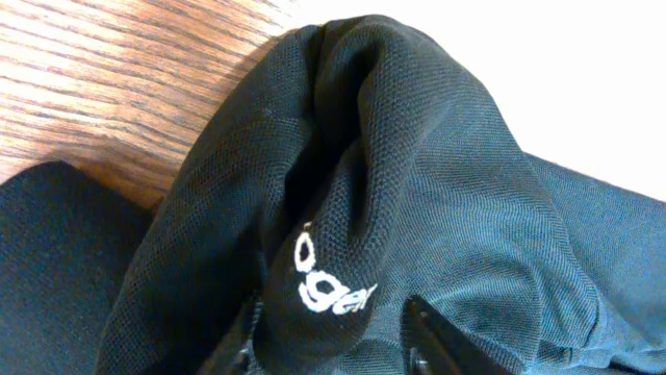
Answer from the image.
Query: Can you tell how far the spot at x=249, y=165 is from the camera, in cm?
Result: approx. 8.3 centimetres
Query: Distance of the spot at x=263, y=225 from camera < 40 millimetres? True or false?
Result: false
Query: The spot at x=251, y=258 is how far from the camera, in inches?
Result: approx. 3.5 inches
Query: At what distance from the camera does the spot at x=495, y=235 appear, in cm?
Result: approx. 12.8 centimetres
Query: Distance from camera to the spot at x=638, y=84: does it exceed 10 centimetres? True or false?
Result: true
